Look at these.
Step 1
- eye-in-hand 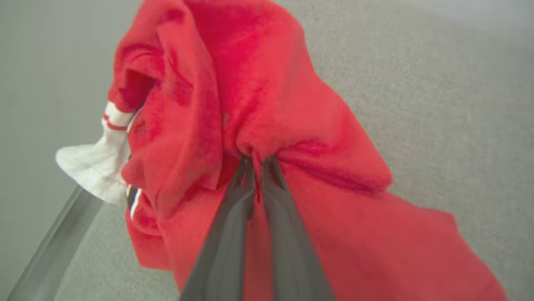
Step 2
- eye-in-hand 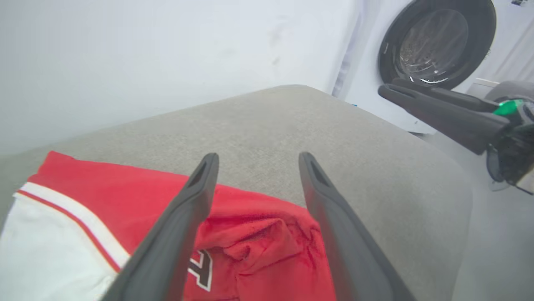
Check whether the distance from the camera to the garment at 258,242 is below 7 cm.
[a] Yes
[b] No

b

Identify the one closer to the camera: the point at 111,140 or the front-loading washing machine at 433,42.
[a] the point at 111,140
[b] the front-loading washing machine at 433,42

a

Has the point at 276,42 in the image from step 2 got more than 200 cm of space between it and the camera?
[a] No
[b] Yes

a

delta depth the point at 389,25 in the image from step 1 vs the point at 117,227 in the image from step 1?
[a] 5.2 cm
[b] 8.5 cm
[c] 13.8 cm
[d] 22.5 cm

a

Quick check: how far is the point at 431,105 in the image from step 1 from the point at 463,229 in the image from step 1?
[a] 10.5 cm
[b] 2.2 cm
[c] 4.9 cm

a

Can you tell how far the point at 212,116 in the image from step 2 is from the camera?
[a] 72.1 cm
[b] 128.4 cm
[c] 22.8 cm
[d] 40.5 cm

d

